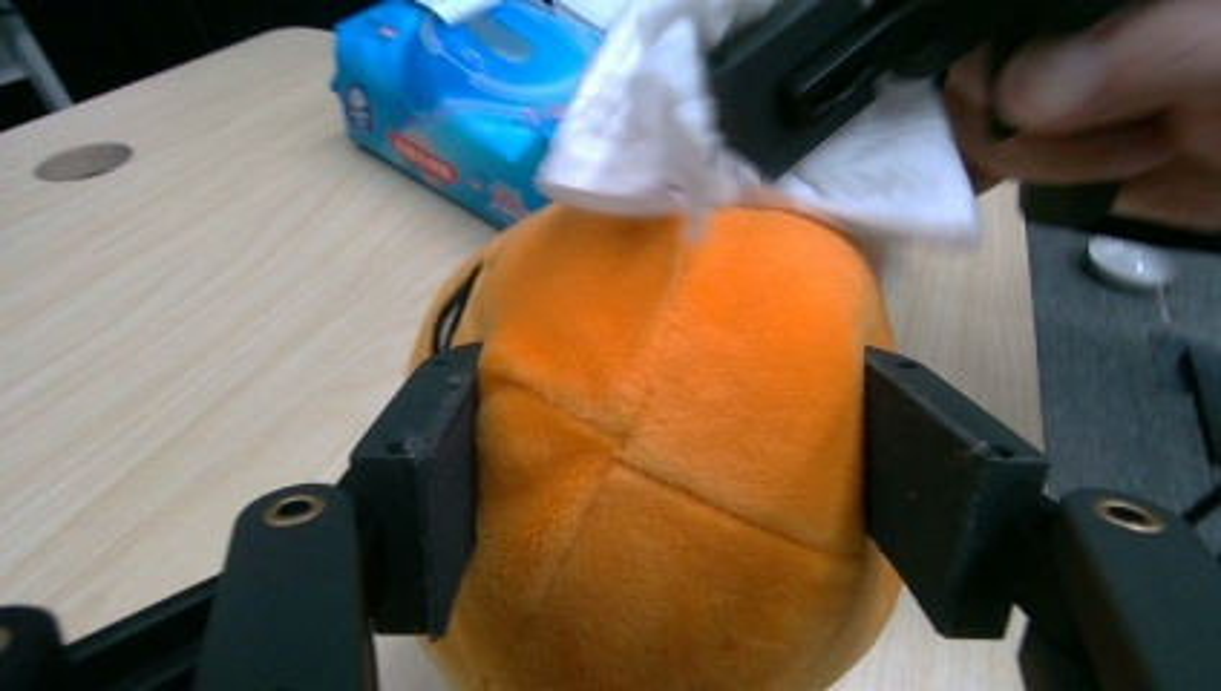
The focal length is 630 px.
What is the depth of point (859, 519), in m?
0.09
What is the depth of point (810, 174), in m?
0.11
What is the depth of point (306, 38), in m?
0.53
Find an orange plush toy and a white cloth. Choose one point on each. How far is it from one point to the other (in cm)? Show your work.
Orange plush toy: pixel (681, 568), depth ~ 8.2 cm
White cloth: pixel (643, 162), depth ~ 9.7 cm
Offset across the image ~ 5.8 cm
Depth offset = 9.7 - 8.2 = 1.5 cm
Total distance = sqrt(offset across the image**2 + depth offset**2) = sqrt(5.8**2 + 1.5**2) = 6.0 cm
